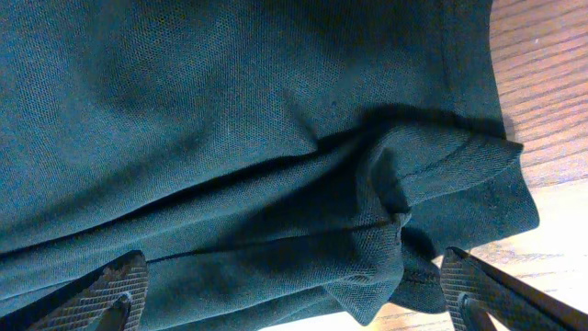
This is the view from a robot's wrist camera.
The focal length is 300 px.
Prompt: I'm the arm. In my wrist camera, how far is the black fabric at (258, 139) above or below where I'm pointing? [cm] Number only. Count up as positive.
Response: +2.8

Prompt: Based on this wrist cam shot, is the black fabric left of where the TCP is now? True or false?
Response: True

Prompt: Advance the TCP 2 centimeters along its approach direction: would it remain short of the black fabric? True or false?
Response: True

